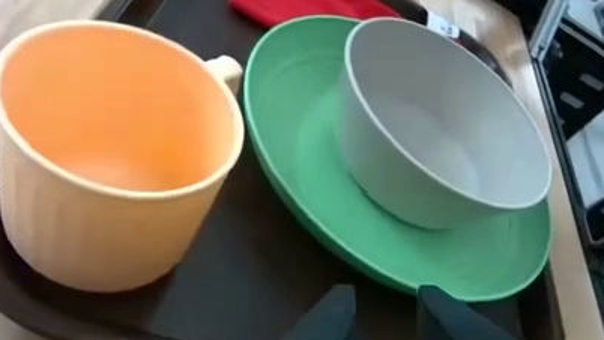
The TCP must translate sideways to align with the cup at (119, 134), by 4.8 inches left.
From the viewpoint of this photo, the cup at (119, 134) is 9.3 inches away.
